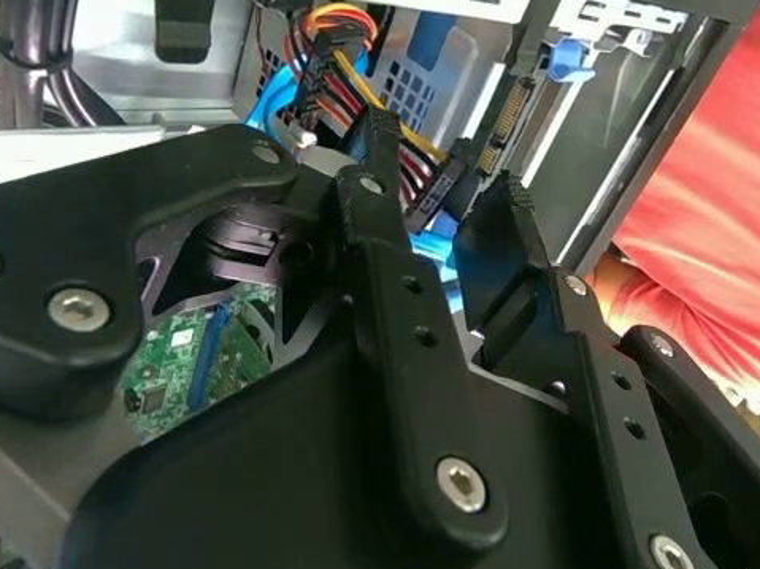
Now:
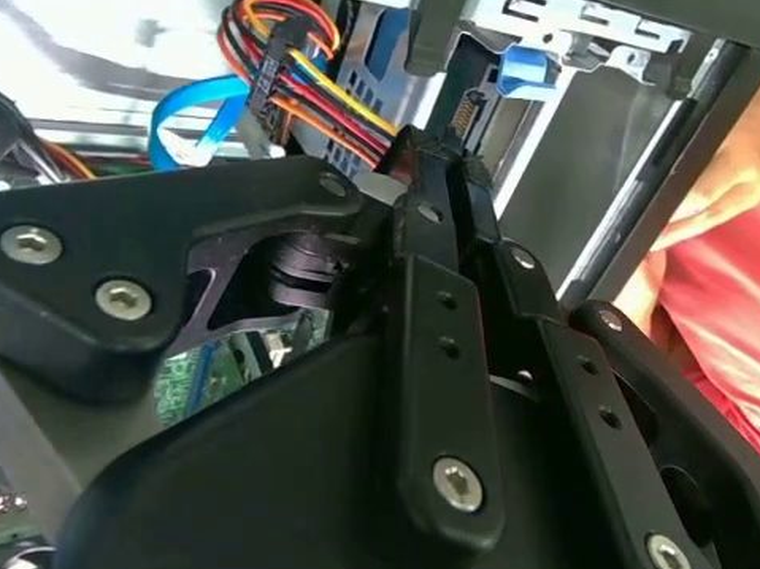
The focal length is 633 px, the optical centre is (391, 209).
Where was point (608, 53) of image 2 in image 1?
[622, 35]
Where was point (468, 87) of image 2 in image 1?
[522, 74]
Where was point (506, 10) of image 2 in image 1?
[580, 15]
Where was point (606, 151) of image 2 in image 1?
[599, 112]
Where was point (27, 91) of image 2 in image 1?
hidden
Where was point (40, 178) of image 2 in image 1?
hidden
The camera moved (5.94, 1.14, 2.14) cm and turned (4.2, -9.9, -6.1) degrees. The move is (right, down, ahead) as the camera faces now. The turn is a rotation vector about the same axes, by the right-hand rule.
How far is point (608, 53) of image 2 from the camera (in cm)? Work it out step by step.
Same point in image 1: (622, 35)
Lens distortion: small
Without the rotation = (622, 35) rotated by (-4.2, 9.9, 6.1) degrees = (767, 105)
Parallax in x = 767 - 608 = 159 px
Pixels from centre = 767 - 391 = 376 px
Depth = (focal length * move right - pixels from centre * move ahead) / parallax = (633 * 5.94 - 376 * 2.14) / 159 = (3760.02 - 804.64) / 159 = 2955.38 / 159 = 18.6 cm
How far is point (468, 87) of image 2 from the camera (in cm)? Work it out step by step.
Same point in image 1: (522, 74)
Lens distortion: small
Without the rotation = (522, 74) rotated by (-4.2, 9.9, 6.1) degrees = (651, 137)
Parallax in x = 651 - 468 = 183 px
Pixels from centre = 651 - 391 = 260 px
Depth = (focal length * move right - pixels from centre * move ahead) / parallax = (633 * 5.94 - 260 * 2.14) / 183 = (3760.02 - 556.4) / 183 = 3203.62 / 183 = 17.5 cm
